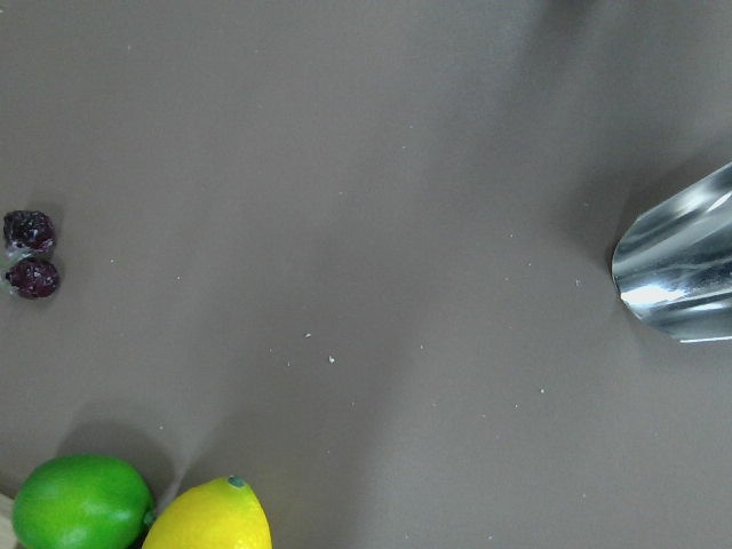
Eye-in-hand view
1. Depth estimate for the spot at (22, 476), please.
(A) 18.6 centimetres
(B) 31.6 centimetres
B
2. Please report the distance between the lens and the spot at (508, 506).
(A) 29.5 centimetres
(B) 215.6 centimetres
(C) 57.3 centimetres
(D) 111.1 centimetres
A
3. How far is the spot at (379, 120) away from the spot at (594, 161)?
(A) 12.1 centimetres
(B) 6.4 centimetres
A
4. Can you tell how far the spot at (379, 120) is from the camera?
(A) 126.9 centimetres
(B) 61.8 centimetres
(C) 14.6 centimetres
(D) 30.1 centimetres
D
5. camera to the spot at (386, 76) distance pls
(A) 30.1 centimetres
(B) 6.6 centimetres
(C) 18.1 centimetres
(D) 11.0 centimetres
A
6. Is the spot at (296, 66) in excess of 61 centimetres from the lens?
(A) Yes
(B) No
B
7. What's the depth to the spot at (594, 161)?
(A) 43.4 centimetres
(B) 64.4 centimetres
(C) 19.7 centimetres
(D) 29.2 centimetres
D
